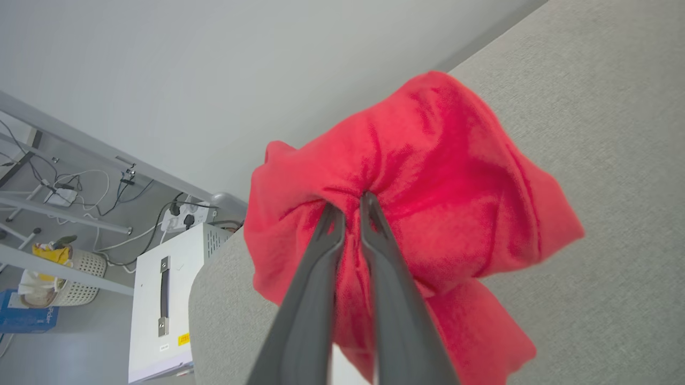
Does the point at (621, 36) appear deeper in the image than the point at (106, 297)?
a: Yes
b: No
b: No
Range to the point at (56, 316)?
a: 1.085 m
b: 0.267 m
c: 0.538 m
a: 1.085 m
what is distance of the point at (202, 370) to the camera
a: 0.347 m
b: 0.092 m
c: 0.179 m
d: 0.673 m
a: 0.347 m
How far does the camera sit from the point at (574, 106)?
a: 0.287 m
b: 0.129 m
c: 0.086 m
d: 0.192 m
a: 0.287 m
Which one is more in the foreground, the point at (604, 82) or the point at (77, 285)?
a: the point at (77, 285)
b: the point at (604, 82)
b: the point at (604, 82)
